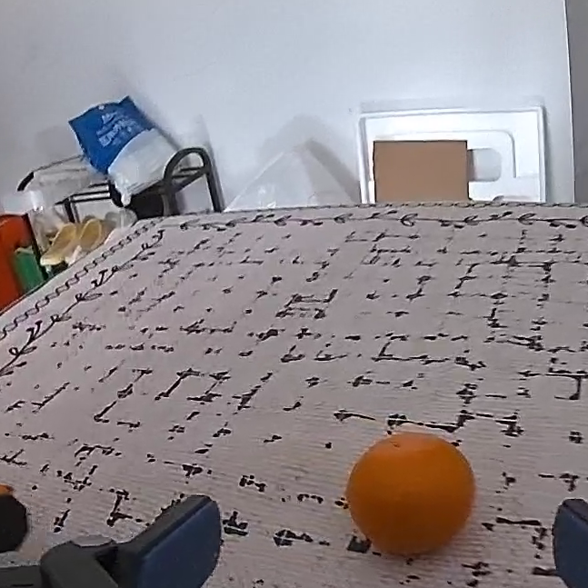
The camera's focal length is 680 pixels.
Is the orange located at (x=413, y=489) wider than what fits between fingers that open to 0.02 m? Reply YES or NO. YES
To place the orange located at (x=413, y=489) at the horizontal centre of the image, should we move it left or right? left
